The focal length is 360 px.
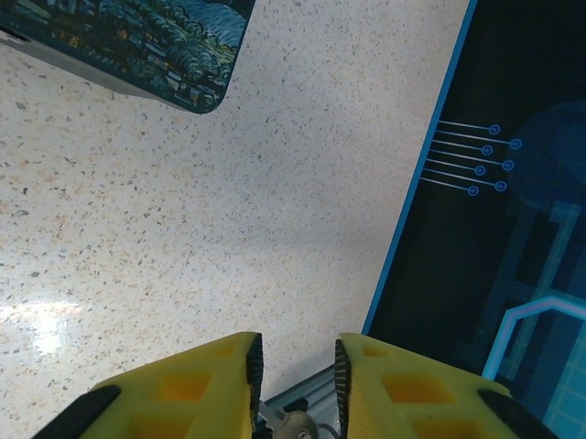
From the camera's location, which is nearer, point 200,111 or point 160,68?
point 160,68

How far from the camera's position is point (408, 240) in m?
0.684

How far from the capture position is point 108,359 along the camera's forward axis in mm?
249

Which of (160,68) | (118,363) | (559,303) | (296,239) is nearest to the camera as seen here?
(160,68)

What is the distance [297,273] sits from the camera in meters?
0.414

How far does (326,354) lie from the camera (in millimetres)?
555

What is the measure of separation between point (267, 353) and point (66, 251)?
27.2cm

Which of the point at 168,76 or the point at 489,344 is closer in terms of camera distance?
the point at 168,76

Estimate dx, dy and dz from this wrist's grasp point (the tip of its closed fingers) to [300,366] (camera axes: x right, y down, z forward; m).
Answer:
(0.010, 0.171, 0.402)

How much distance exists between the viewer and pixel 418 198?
0.679 m

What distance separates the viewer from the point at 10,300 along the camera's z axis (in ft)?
0.625

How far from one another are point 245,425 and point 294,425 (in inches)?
16.78

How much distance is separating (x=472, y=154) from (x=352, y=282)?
322mm

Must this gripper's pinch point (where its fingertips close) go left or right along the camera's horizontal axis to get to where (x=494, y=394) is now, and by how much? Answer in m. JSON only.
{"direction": "right", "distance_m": 0.033}

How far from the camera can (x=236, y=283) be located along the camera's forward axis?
1.099 feet

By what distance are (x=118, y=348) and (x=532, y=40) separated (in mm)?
738

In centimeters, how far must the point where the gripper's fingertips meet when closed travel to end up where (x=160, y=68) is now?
12.0

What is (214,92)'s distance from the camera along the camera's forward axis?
0.542 ft

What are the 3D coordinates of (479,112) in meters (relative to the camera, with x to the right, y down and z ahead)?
(0.333, -0.191, 0.631)

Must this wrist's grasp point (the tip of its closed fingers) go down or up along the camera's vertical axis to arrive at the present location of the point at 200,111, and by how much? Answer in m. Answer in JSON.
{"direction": "up", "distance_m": 0.084}

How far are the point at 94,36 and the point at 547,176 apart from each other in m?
0.652

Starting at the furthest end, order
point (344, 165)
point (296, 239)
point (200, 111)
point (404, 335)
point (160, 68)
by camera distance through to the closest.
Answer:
point (404, 335) > point (344, 165) > point (296, 239) > point (200, 111) > point (160, 68)

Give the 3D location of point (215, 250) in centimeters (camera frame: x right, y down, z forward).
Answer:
(-6.5, 2.6, 30.0)

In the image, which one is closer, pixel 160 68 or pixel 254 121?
pixel 160 68

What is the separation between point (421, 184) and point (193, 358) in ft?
2.187

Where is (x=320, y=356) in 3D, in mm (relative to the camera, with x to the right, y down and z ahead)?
(43, 209, 541)

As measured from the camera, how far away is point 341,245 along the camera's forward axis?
1.584ft
